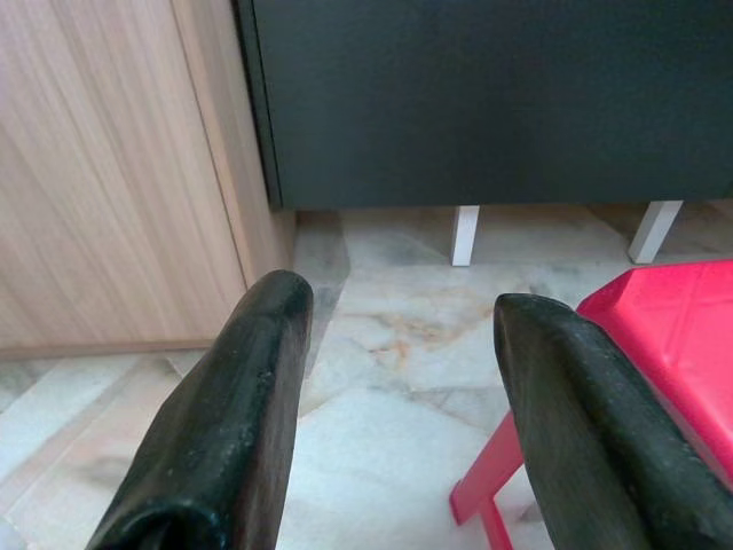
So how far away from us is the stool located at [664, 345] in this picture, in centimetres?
That's 28.2 cm.
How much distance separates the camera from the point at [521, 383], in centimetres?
The camera is 8.9 cm from the point at [521, 383].
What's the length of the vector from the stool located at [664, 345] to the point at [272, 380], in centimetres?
That's roughly 29.2 cm.
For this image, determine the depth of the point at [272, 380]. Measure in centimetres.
6.6 cm, roughly.
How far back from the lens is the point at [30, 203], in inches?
The camera is 21.8 in from the point at [30, 203].
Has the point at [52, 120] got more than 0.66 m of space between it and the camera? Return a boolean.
False
